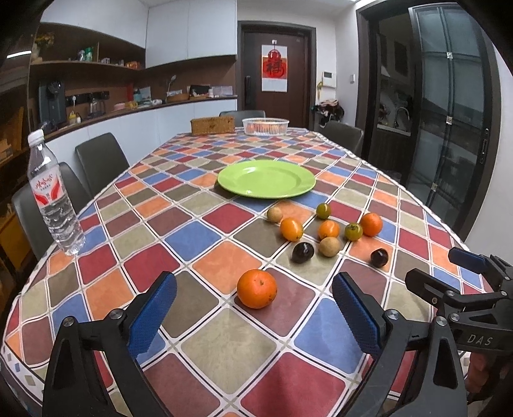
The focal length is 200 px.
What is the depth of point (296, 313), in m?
0.183
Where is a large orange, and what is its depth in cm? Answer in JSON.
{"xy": [256, 288], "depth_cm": 17.7}
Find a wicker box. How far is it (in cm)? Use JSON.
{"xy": [213, 125], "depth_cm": 101.8}
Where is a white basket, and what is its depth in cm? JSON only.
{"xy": [265, 125], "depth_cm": 93.7}
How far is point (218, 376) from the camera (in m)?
0.127
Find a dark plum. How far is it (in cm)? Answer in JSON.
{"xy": [379, 258], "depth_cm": 22.0}
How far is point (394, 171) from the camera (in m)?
2.058
